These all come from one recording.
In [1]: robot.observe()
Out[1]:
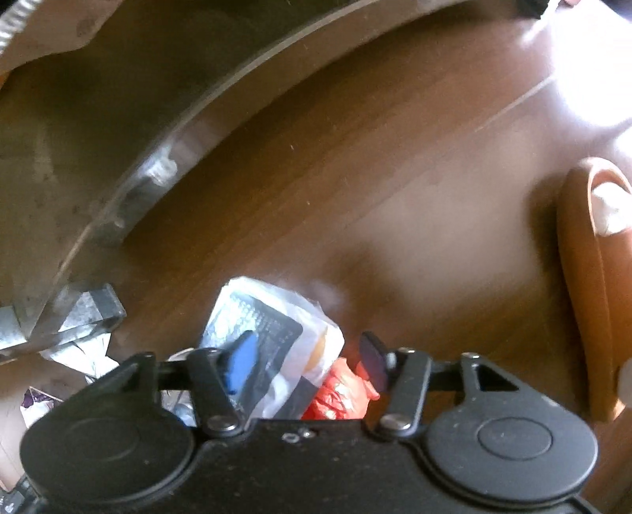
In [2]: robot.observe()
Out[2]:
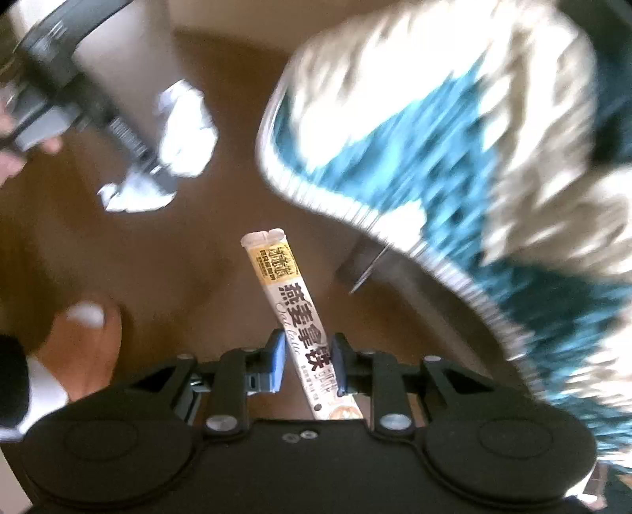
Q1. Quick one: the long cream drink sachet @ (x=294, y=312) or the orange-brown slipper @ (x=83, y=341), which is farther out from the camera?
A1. orange-brown slipper

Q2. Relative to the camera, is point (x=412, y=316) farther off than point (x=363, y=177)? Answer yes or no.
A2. yes

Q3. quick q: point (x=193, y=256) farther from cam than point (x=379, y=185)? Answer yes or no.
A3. yes

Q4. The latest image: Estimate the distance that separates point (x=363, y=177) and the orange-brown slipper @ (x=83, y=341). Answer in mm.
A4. 391

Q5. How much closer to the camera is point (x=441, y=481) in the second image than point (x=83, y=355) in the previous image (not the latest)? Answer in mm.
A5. 179

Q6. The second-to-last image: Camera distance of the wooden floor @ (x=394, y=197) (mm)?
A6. 191

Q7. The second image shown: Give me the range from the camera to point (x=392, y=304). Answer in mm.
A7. 436

